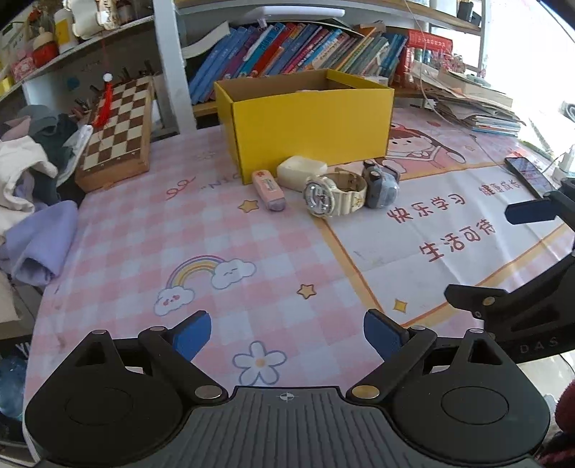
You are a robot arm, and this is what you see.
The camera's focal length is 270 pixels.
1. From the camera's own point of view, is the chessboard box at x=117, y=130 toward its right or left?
left
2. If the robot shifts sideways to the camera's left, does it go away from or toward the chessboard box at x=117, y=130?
toward
